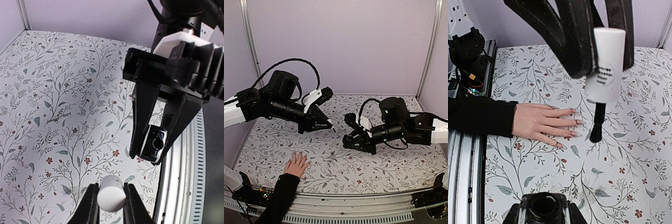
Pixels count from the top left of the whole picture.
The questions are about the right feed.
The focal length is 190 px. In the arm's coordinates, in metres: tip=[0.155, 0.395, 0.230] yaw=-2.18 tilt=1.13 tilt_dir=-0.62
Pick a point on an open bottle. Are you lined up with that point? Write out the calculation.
Open bottle: pixel (544, 204)
Spot straight below the gripper: (544, 211)
Error right in the image: about 0.000 m
Error up in the image: about -0.001 m
Image right, in the arm's axes = (cos(yaw), sin(yaw)) = (cos(-2.18), sin(-2.18)) = (-0.572, -0.820)
Image up, in the arm's axes = (-sin(yaw), cos(yaw)) = (0.820, -0.572)
Move = error right * image right + error up * image up = 0.000 * (-0.572, -0.820) + (-0.001) * (0.820, -0.572) = (-0.001, 0.001) m
Target = tip + move = (0.155, 0.395) + (-0.001, 0.001) = (0.154, 0.396) m
Length of the move = sqrt((-0.001)^2 + 0.001^2) = 0.001 m
Lined up (within 0.02 m)? 0.001 < 0.02, so yes
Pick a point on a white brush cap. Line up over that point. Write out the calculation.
White brush cap: pixel (607, 58)
Spot straight below the gripper: (544, 211)
Error right in the image: about 0.025 m
Error up in the image: about 0.039 m
Image right, in the arm's axes = (cos(yaw), sin(yaw)) = (cos(-2.18), sin(-2.18)) = (-0.572, -0.820)
Image up, in the arm's axes = (-sin(yaw), cos(yaw)) = (0.820, -0.572)
Move = error right * image right + error up * image up = 0.025 * (-0.572, -0.820) + 0.039 * (0.820, -0.572) = (0.018, -0.043) m
Target = tip + move = (0.155, 0.395) + (0.018, -0.043) = (0.173, 0.352) m
Length of the move = sqrt(0.018^2 + (-0.043)^2) = 0.047 m
Lined up already (within 0.02 m)? 0.047 >= 0.02, so no
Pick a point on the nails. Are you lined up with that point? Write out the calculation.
Nails: pixel (578, 122)
Spot straight below the gripper: (544, 211)
Error right in the image: about 0.080 m
Error up in the image: about 0.217 m
Image right, in the arm's axes = (cos(yaw), sin(yaw)) = (cos(-2.18), sin(-2.18)) = (-0.572, -0.820)
Image up, in the arm's axes = (-sin(yaw), cos(yaw)) = (0.820, -0.572)
Move = error right * image right + error up * image up = 0.080 * (-0.572, -0.820) + 0.217 * (0.820, -0.572) = (0.132, -0.190) m
Target = tip + move = (0.155, 0.395) + (0.132, -0.190) = (0.287, 0.205) m
Length of the move = sqrt(0.132^2 + (-0.190)^2) = 0.231 m
Lined up (within 0.02 m)? 0.231 >= 0.02, so no
